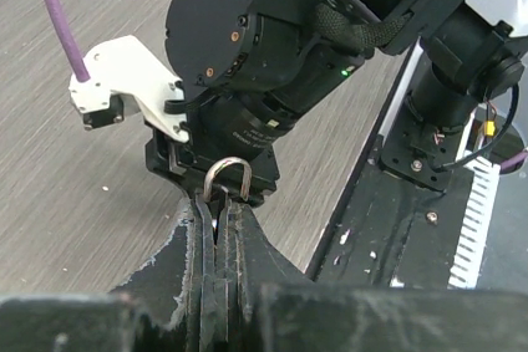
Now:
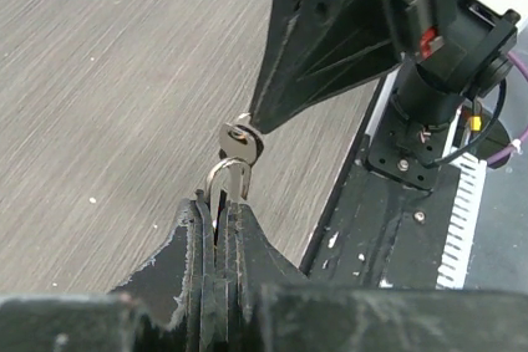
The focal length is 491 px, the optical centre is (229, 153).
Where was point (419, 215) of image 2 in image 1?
[431, 216]
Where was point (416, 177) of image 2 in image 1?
[429, 178]
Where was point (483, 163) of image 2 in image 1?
[497, 167]
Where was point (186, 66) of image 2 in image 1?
hidden
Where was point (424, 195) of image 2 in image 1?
[436, 196]
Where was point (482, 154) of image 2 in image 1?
[496, 159]
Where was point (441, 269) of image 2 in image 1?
[453, 270]
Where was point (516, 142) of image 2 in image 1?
out of view
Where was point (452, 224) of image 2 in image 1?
[465, 226]
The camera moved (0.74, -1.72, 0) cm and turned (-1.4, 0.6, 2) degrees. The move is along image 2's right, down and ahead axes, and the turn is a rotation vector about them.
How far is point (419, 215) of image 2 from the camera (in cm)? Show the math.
Same point in image 1: (431, 216)
Lens distortion: small
With the camera's turn undone = (431, 216) rotated by (1.4, -0.6, -2) degrees = (426, 197)
Disparity in y = 197 − 215 = -18 px
Pixels from centre = 197 − 153 = 44 px
Depth = (focal length × move down − pixels from centre × move ahead) / disparity = (491 × (-1.72) − 44 × 0) / (-18) = (-844.52 − 0) / (-18) = -844.52 / (-18) = 46.9 cm
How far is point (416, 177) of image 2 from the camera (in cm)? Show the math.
Same point in image 1: (429, 178)
Lens distortion: small
With the camera's turn undone = (429, 178) rotated by (1.4, -0.6, -2) degrees = (423, 159)
Disparity in y = 159 − 177 = -18 px
Pixels from centre = 159 − 153 = 6 px
Depth = (focal length × move down − pixels from centre × move ahead) / disparity = (491 × (-1.72) − 6 × 0) / (-18) = (-844.52 − 0) / (-18) = -844.52 / (-18) = 46.9 cm
